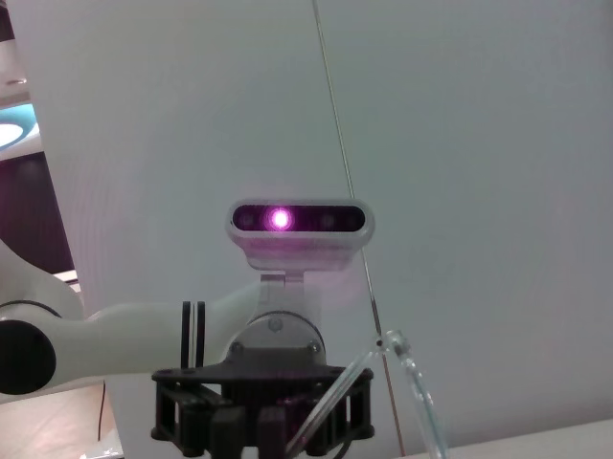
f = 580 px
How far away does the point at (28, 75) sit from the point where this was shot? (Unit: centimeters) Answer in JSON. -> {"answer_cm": 74.9}
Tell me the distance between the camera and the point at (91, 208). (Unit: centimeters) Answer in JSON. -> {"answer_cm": 76.4}
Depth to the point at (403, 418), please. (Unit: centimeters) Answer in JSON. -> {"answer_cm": 77.1}
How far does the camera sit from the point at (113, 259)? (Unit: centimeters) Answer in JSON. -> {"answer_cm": 77.1}
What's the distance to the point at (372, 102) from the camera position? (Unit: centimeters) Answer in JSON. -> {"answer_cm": 71.7}
